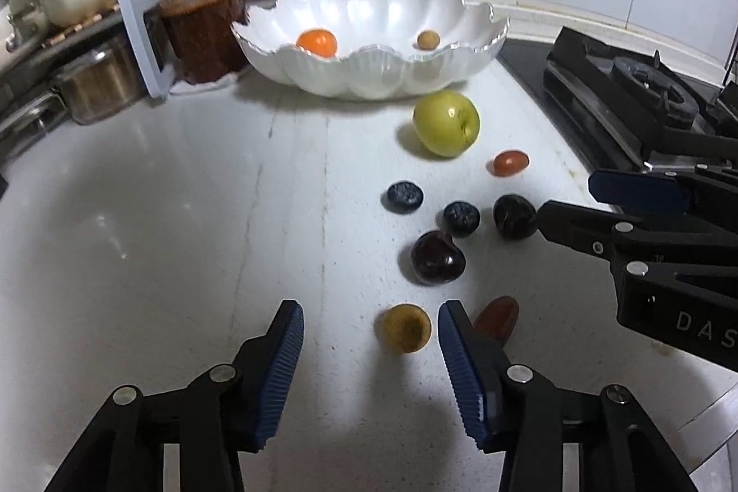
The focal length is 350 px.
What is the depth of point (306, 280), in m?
0.184
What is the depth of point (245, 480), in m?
0.113
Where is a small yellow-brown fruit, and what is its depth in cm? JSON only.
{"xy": [407, 328], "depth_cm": 14.8}
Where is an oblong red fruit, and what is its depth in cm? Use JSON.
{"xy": [497, 315], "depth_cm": 15.2}
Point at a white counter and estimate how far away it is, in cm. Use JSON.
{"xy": [148, 260], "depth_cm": 19.3}
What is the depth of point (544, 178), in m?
0.234
